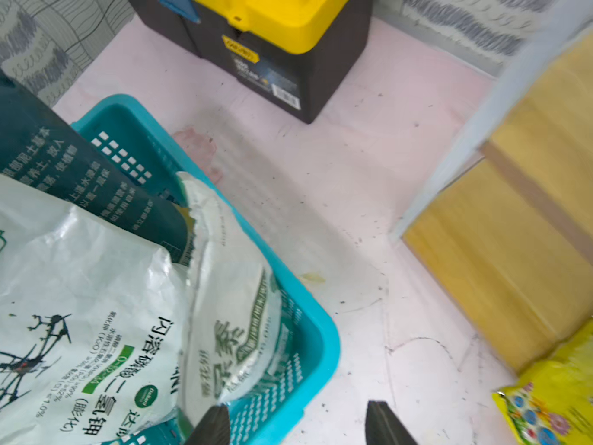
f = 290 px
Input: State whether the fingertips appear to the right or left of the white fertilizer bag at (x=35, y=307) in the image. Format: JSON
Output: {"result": "right"}
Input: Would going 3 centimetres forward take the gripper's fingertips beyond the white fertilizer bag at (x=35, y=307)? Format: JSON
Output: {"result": false}
